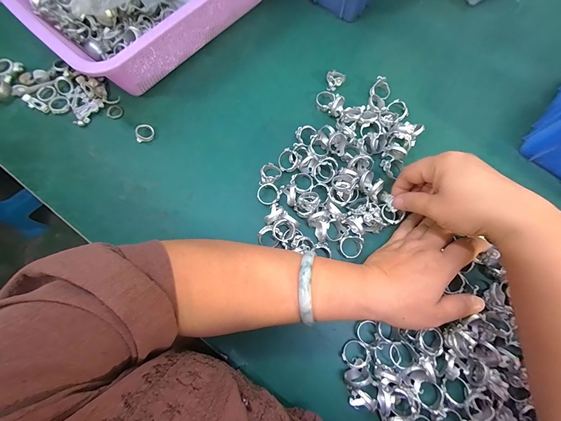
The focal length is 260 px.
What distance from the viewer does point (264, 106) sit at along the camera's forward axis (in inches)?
13.69

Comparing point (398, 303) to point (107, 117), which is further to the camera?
point (107, 117)

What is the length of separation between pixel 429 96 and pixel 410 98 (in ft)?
0.08

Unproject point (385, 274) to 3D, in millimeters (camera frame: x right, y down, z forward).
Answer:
(98, 59, 245)

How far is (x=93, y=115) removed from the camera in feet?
1.10

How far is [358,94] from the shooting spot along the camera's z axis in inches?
13.73

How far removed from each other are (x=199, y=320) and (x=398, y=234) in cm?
21.9

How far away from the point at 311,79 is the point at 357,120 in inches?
3.68

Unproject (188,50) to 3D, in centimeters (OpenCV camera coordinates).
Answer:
(-12.2, -21.1, 34.8)

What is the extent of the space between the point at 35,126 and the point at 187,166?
0.660 ft

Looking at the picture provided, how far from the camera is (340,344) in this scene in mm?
272

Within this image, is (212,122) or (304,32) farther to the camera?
(304,32)

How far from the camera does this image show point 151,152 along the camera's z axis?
32.8 centimetres

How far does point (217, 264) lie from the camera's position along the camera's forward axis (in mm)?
225

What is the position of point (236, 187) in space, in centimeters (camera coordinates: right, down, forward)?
(-5.4, -2.9, 32.2)

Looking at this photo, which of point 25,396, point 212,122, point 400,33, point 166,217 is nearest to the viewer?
point 25,396

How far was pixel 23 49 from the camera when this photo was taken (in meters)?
0.39

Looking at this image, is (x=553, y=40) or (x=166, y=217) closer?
(x=166, y=217)

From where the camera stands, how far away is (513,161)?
0.33 m

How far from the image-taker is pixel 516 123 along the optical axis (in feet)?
1.10

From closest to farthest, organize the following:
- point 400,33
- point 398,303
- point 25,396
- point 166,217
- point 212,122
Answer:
point 25,396
point 398,303
point 166,217
point 212,122
point 400,33

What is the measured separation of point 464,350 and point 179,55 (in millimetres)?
466

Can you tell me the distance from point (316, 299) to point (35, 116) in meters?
0.41
